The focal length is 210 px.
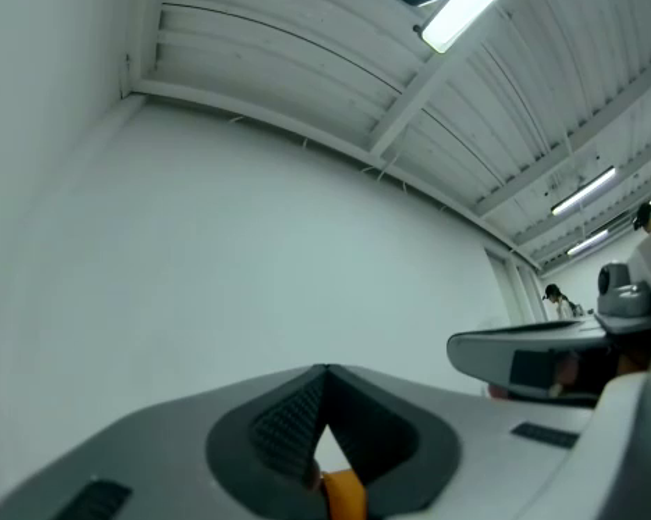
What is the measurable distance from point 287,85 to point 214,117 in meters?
0.592

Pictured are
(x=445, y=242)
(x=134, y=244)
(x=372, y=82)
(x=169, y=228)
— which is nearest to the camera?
(x=134, y=244)

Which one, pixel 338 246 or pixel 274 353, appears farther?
pixel 338 246

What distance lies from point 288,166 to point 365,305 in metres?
1.083

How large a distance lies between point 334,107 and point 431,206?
1.556 m

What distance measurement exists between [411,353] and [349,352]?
1.483ft

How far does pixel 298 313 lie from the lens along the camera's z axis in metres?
0.972

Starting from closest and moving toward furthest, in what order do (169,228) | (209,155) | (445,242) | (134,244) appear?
1. (134,244)
2. (169,228)
3. (209,155)
4. (445,242)

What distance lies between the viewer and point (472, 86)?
1231mm

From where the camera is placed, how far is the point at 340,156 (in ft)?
5.924

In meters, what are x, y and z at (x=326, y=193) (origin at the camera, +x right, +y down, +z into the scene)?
(0.004, -0.474, 1.461)

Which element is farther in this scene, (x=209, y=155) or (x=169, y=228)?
(x=209, y=155)

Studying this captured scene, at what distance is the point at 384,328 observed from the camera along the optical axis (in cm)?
116.5

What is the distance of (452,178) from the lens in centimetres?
216.2

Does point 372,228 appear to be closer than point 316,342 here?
No

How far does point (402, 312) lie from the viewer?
129.3 centimetres

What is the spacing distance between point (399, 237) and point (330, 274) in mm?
814

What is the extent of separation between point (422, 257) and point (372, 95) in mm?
1392

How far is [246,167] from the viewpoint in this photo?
1.232m

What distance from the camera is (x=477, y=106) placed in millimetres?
1373

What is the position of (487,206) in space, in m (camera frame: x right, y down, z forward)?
(2.239, -0.751, 2.429)

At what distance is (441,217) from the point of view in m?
2.295

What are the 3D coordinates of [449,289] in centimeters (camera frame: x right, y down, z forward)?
(110.4, 26.5, 168.7)
